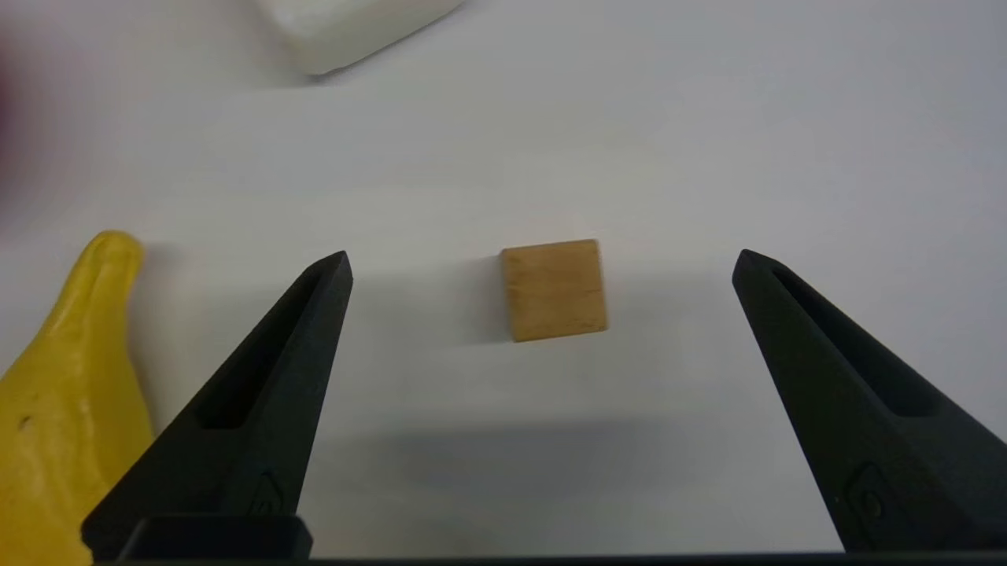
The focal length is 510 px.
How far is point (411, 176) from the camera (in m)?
0.180
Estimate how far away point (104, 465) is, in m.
0.135
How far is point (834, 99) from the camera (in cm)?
18.1
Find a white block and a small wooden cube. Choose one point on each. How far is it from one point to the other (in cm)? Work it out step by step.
White block: at (345, 27), depth ≈ 15.8 cm
Small wooden cube: at (553, 289), depth ≈ 14.9 cm
Offset across the image ≈ 10.4 cm
Depth offset = 15.8 - 14.9 = 0.9 cm
Total distance = √(offset across the image² + depth offset²) = √(10.4² + 0.9²) = 10.4 cm
